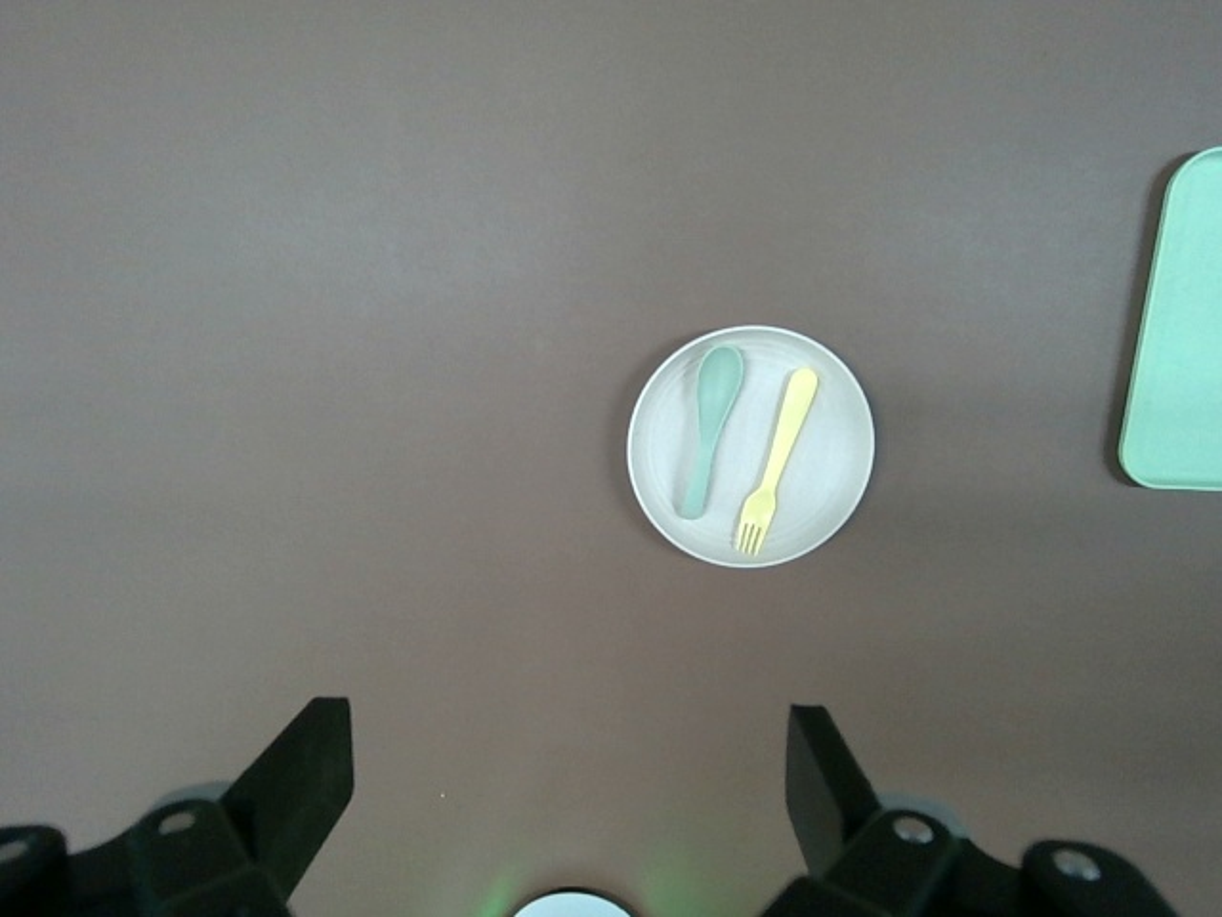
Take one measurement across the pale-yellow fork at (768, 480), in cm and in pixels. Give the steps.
Physical size ≈ 16.1 cm
Endpoints: (743, 553), (809, 369)
Size in pixels = √((809 - 743)² + (553 - 369)²) = 195 px
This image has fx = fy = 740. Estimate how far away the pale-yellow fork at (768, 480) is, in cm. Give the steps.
Distance from the camera = focal length × physical size / size in pixels = 740 × 16.1 / 195 = 61.1 cm
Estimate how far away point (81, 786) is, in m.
0.703
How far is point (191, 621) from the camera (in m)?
0.667
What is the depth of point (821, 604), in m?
0.648
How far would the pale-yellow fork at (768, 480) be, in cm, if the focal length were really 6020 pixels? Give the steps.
Distance from the camera = focal length × physical size / size in pixels = 6020 × 16.1 / 195 = 497.0 cm
